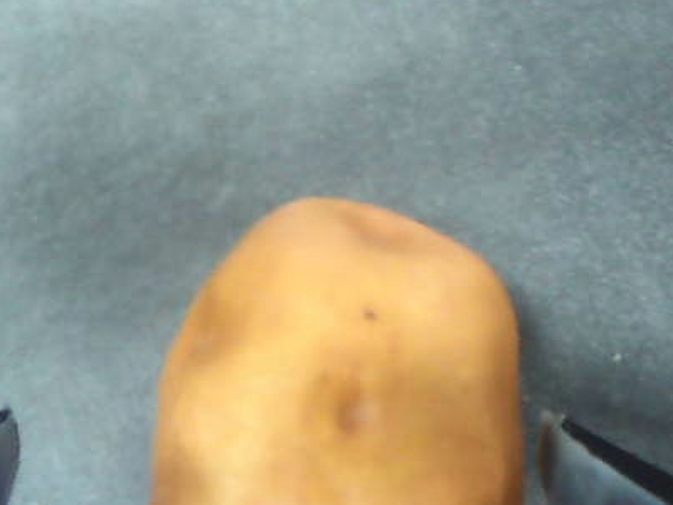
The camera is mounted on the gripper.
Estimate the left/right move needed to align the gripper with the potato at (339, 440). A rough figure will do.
6 millimeters right

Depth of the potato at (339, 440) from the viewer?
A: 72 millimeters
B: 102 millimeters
B

